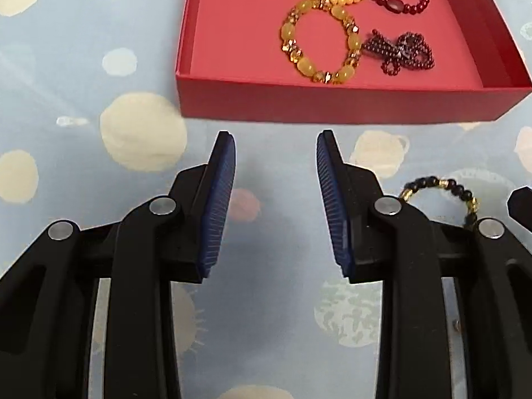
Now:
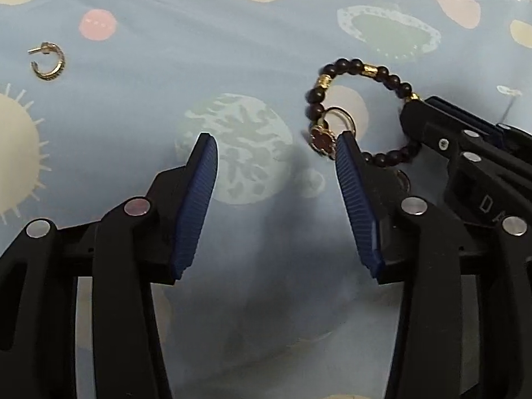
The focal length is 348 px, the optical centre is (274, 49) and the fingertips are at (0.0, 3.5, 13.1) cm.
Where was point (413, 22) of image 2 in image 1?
[496, 179]
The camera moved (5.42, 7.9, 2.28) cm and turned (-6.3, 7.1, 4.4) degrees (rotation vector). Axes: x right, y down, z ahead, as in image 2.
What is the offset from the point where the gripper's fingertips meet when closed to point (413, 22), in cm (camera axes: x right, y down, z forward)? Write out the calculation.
In image 1: (496, 179)
Lens distortion: too large to triangulate
Estimated depth ≈ 21.2 cm
Right of the camera ≈ 9.0 cm
Down from the camera ≈ -1.7 cm
From the fingertips = (right, down, depth) - fingertips = (9.0, -1.7, 21.2) - (0.0, 3.5, 13.1) = (9.0, -5.2, 8.1) cm
Is that point where the fingertips would close? no
